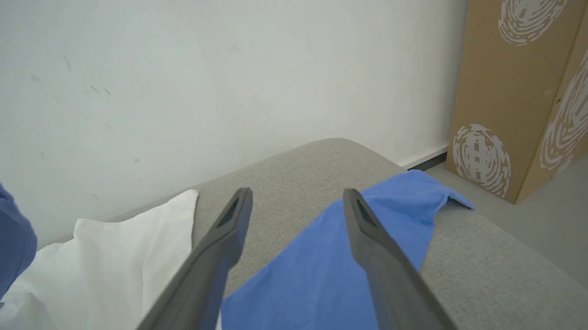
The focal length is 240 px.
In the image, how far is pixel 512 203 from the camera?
651mm

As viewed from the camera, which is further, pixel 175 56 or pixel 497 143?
pixel 497 143

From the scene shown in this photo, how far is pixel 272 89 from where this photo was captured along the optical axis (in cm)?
53.0

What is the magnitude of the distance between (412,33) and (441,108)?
28.3 centimetres

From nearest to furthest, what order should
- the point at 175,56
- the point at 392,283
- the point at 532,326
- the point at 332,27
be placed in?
1. the point at 392,283
2. the point at 532,326
3. the point at 175,56
4. the point at 332,27

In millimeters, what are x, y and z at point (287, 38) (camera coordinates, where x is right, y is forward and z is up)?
(-14, 492, 263)

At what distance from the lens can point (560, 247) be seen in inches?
20.37

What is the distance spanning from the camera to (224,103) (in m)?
0.51

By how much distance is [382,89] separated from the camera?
0.64 metres

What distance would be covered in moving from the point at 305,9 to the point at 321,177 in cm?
35.1

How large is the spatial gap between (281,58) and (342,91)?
0.18 m

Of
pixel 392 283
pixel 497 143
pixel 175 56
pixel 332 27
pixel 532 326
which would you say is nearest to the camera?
pixel 392 283

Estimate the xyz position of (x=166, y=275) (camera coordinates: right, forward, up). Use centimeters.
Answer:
(-14.1, 26.3, -12.2)

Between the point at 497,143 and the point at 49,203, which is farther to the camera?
the point at 497,143

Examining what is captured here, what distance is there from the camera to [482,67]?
59.5cm

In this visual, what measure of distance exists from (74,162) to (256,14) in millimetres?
451

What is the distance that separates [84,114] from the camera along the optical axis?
1.383 feet

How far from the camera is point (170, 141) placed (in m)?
0.50

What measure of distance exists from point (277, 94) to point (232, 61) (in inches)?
4.55

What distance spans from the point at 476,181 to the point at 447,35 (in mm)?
453

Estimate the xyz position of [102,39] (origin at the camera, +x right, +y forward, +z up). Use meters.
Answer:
(-0.314, 0.381, 0.206)

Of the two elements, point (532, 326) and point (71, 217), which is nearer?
point (532, 326)

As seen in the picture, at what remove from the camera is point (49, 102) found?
39.4cm
